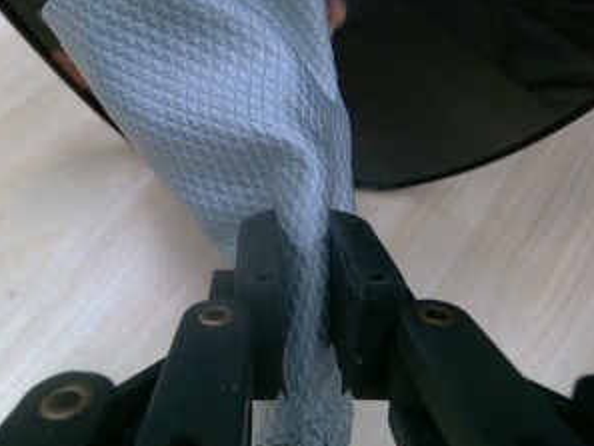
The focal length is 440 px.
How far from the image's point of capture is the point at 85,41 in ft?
0.28

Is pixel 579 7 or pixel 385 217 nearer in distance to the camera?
pixel 579 7

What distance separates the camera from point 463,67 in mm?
137

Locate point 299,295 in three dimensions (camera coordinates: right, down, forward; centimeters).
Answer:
(0.0, 1.5, 8.9)

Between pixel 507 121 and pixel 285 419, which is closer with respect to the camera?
pixel 285 419

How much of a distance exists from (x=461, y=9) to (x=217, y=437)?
12.2cm

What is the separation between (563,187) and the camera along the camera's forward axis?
22.3 centimetres

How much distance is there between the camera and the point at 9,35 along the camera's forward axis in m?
0.18

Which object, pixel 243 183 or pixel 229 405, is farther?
pixel 243 183

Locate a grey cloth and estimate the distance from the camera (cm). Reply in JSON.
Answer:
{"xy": [235, 109], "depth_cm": 8.7}

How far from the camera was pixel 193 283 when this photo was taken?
168mm

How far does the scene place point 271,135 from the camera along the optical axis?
0.09 metres

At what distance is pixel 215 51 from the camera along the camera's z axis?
8.7cm

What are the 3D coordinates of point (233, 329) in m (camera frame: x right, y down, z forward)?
(-0.010, 0.016, 0.065)

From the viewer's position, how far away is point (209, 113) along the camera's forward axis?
0.288ft

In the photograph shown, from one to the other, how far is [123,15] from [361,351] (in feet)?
0.26
